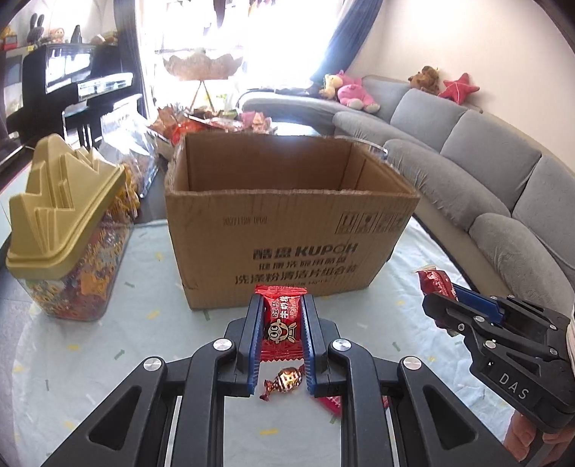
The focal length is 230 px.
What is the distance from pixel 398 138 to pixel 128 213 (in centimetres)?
144.9

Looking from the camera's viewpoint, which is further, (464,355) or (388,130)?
(388,130)

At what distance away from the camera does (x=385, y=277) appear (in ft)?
1.051

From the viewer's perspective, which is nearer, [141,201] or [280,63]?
[141,201]

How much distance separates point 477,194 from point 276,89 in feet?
5.711

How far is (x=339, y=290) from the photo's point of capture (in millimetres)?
278

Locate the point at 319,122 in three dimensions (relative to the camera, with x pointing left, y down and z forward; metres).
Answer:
(-0.264, -0.908, 1.738)

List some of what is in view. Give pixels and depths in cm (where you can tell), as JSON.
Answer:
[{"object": "gold-wrapped candy", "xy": [284, 380], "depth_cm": 17.8}, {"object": "open cardboard box", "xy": [284, 231], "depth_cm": 18.6}, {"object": "gold crown-shaped lid", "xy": [63, 218]}, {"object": "red milk-candy packet", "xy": [282, 324], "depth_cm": 10.3}]

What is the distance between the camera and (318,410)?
0.556 feet

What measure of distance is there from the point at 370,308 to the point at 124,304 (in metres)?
0.304

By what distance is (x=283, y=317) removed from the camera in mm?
104

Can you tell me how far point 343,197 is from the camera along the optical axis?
6.98 inches

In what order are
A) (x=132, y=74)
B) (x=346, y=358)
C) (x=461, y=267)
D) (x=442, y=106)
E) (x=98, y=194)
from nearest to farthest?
(x=346, y=358)
(x=98, y=194)
(x=461, y=267)
(x=442, y=106)
(x=132, y=74)

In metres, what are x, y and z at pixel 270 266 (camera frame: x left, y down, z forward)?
(0.015, 0.031, 0.212)

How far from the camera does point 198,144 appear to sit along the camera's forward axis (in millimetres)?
252

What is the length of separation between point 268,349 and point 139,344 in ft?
0.582

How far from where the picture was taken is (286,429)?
0.499ft

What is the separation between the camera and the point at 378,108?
74.73 inches
